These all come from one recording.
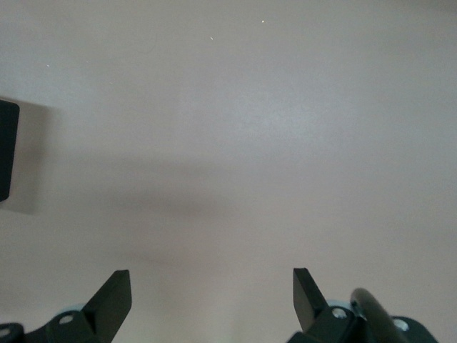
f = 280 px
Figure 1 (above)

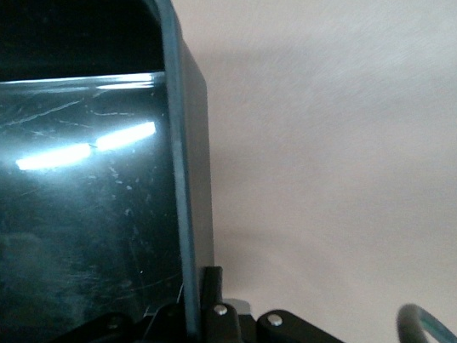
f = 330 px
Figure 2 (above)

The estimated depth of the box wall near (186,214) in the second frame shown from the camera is 4.1 inches.
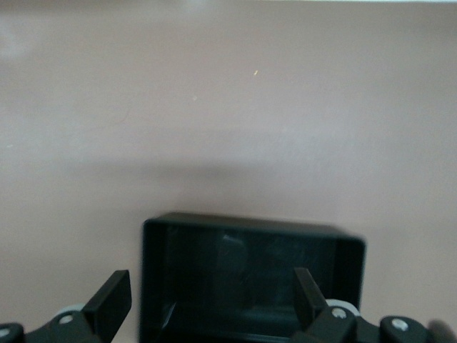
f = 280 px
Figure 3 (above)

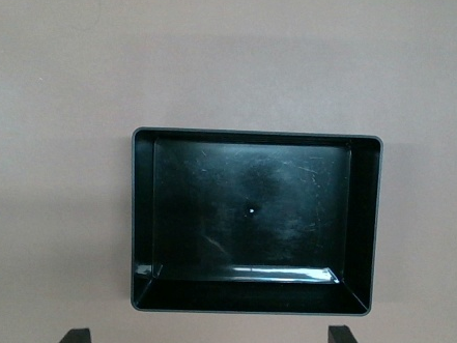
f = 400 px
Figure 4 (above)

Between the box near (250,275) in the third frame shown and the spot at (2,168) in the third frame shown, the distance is 20.2 inches.
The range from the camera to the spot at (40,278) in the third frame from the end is 8.9 inches.
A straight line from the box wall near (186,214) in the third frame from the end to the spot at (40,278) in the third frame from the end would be 7.1 inches long.
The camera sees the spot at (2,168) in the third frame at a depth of 20.8 inches.
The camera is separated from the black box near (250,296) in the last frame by 22.9 inches.
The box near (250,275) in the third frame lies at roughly 19.3 inches from the camera.
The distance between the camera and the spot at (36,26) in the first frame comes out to 23.5 inches.
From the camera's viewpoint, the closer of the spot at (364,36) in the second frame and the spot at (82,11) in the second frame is the spot at (82,11) in the second frame.
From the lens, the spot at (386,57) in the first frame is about 23.6 inches away.
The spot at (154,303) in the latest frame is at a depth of 21.9 inches.
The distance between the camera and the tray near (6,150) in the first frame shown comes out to 23.8 inches.
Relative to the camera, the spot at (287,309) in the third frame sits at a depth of 19.1 inches.
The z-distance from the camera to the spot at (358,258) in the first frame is 26.0 inches.
